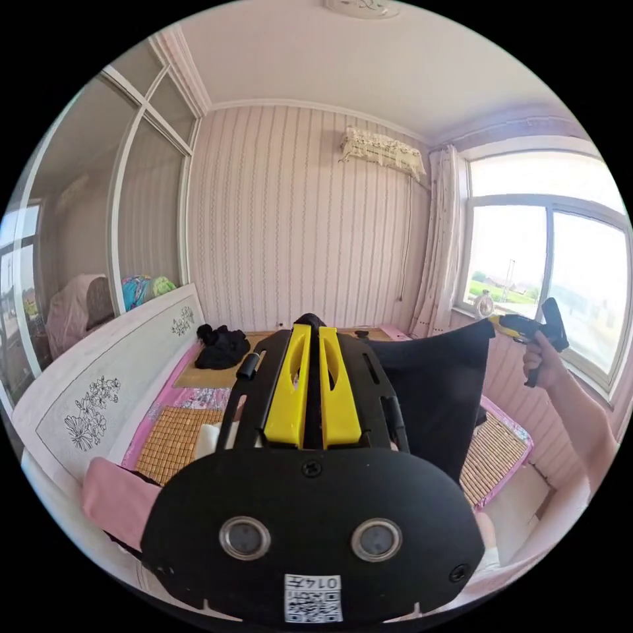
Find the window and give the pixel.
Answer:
[547,264]

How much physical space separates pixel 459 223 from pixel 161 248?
3519 mm

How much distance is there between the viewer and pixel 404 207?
1.92 metres

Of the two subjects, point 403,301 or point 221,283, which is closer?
point 221,283

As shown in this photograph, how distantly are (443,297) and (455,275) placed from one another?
0.33 meters

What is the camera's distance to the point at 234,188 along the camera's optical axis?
4.892 feet

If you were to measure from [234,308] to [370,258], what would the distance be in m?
1.64

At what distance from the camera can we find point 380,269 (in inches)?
83.45

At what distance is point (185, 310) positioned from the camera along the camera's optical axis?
1561 millimetres

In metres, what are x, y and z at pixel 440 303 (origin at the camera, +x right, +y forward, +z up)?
(1.523, 2.041, 0.241)

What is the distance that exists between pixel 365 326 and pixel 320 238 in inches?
47.19

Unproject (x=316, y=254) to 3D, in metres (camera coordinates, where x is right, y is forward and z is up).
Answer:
(-0.023, 1.891, 0.726)

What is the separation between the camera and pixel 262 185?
154.0cm

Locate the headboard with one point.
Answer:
[111, 376]

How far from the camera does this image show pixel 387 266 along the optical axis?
2.13 metres

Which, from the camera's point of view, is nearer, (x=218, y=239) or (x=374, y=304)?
(x=218, y=239)

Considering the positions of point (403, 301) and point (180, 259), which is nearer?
point (180, 259)

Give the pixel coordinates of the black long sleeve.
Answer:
[432,396]

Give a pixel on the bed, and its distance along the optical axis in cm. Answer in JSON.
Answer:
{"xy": [171, 442], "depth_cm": 70.6}

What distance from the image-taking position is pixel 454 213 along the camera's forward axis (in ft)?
5.54

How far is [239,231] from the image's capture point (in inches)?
64.90
